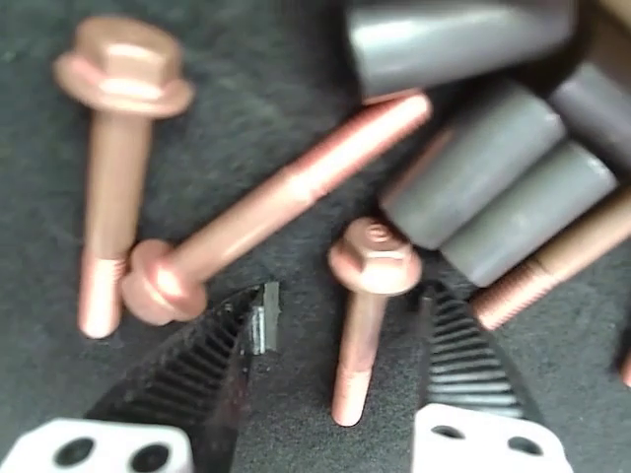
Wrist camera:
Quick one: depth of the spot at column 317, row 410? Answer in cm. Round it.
Approximately 15 cm.
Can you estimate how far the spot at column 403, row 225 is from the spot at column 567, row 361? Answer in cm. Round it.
Approximately 9 cm.
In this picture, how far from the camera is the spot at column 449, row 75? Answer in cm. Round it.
Approximately 8 cm.
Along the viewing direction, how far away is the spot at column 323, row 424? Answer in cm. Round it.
Approximately 16 cm.
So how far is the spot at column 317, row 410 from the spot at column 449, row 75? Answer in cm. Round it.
Approximately 12 cm.
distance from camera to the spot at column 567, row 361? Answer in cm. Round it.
Approximately 14 cm.
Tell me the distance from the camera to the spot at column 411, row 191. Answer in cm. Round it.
Approximately 10 cm.
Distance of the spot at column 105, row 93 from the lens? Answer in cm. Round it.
Approximately 8 cm.
